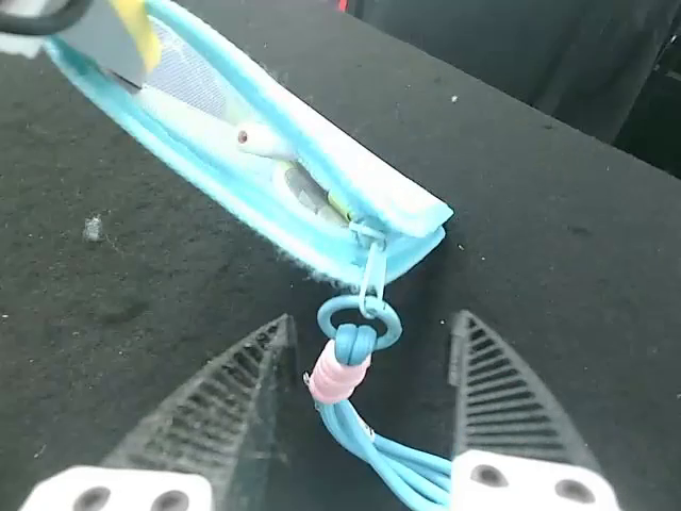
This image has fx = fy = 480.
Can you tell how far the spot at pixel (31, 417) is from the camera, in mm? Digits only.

195

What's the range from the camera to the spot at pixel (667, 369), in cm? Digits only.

25.0

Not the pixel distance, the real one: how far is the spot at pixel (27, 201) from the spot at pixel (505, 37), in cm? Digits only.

56.1

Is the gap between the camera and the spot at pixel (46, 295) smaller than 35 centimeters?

Yes

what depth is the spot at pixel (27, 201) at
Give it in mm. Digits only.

268

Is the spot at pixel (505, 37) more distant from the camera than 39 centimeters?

Yes

